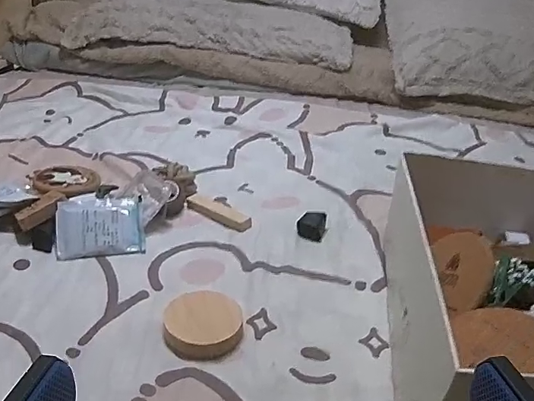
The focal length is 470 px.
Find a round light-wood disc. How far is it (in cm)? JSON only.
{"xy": [203, 324], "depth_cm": 37.6}
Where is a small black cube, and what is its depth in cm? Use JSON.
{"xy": [313, 225], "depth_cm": 51.1}
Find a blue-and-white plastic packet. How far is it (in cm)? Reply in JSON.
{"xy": [100, 227], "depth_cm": 47.8}
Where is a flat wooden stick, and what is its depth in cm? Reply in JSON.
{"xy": [223, 212], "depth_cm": 53.6}
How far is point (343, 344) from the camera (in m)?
0.385
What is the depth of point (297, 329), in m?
0.397
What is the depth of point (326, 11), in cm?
103.3
